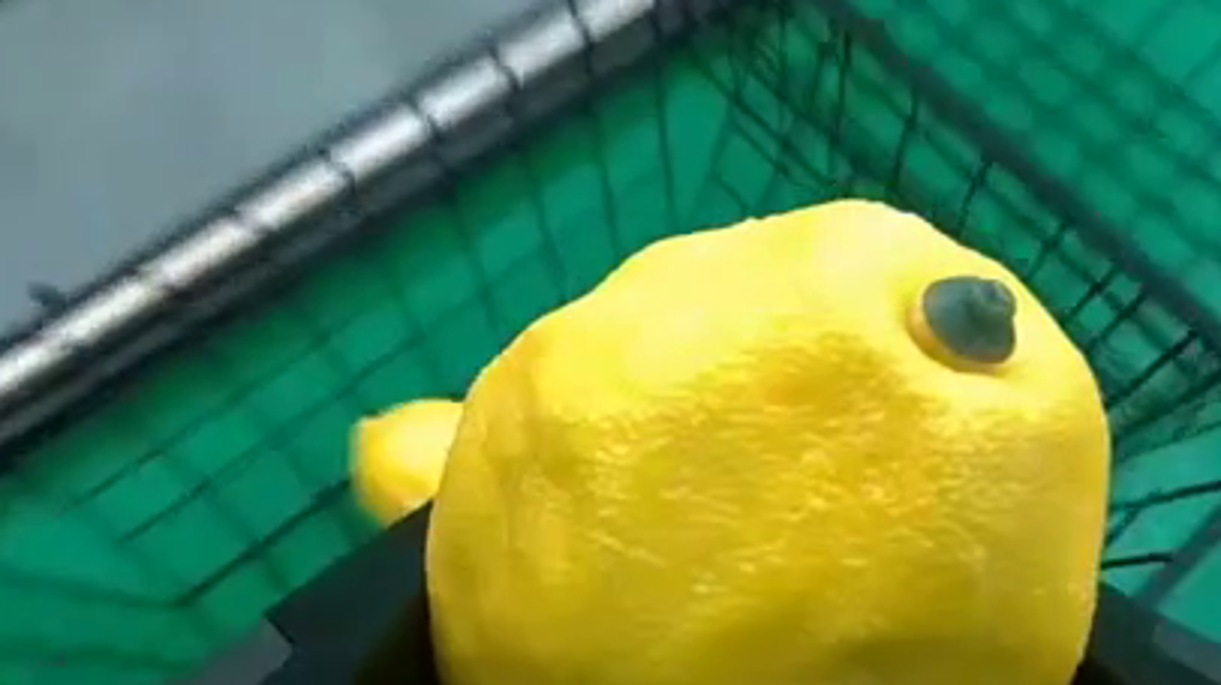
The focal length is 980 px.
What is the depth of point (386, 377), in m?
0.361
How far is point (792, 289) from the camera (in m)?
0.071
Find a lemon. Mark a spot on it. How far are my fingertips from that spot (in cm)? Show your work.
Where the fingertips would meet: at (691, 545), depth ≈ 11.0 cm
Lemon: at (765, 533), depth ≈ 6.6 cm
Forward = object depth − fingertip depth = 6.6 − 11.0 = -4.4 cm
Right of the fingertips ≈ 0.1 cm
Down from the fingertips ≈ -0.8 cm
Total distance = √(forward² + right² + down²) = √((-4.4)² + 0.1² + (-0.8)²) = 4.5 cm
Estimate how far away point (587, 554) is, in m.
0.069
